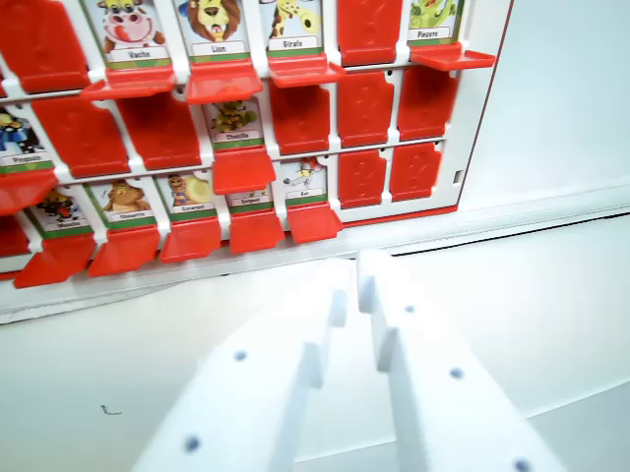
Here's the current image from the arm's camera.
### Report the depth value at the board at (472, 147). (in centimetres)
19.4 cm

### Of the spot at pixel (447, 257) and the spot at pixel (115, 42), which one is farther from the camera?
the spot at pixel (447, 257)

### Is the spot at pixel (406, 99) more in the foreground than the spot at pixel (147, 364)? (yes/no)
yes

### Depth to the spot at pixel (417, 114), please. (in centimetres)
17.5 cm

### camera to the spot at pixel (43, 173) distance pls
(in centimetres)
15.4 cm

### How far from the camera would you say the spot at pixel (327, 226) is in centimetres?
18.1 cm

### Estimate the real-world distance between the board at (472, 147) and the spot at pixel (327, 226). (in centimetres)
9.5 cm

